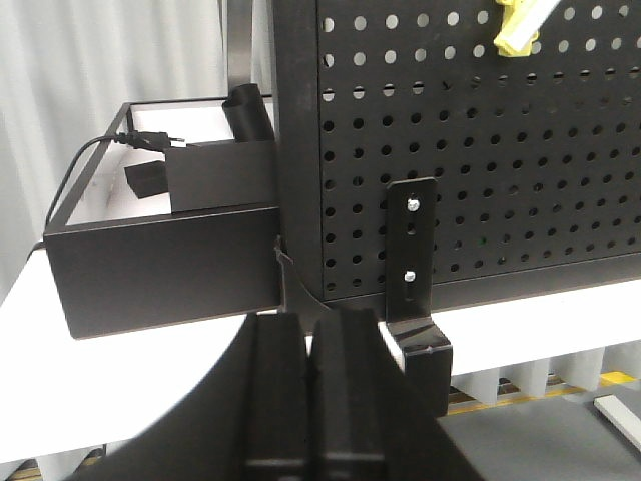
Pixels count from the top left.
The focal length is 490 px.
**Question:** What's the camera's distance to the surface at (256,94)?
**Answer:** 58.6 cm

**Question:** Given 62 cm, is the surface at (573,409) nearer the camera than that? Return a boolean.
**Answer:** false

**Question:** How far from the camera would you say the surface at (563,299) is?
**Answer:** 32.8 cm

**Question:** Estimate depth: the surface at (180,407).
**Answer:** 7.6 cm

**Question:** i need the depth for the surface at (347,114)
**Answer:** 25.0 cm

